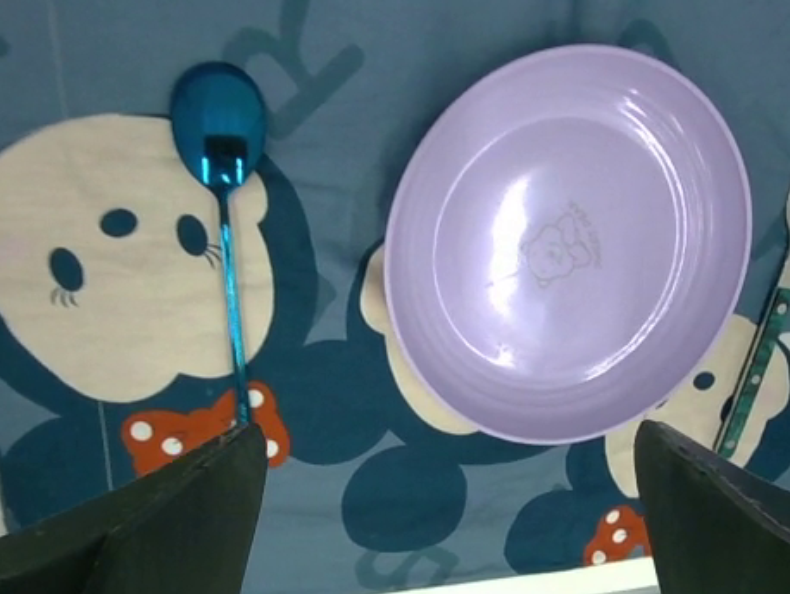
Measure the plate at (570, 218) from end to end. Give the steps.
Actual size ≈ 19.6 cm
Edge pixels: (442, 399), (693, 85)
Size in the image = √((693 - 442)² + (399 - 85)²) = 402 px
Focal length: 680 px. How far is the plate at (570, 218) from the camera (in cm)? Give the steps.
Distance from the camera = focal length · actual size / size in the image = 680 · 19.6 / 402 = 33.2 cm
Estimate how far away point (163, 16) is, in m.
0.28
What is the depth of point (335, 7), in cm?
29.4
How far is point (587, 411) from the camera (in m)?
0.38
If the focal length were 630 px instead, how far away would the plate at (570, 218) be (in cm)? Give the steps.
Distance from the camera = focal length · actual size / size in the image = 630 · 19.6 / 402 = 30.7 cm
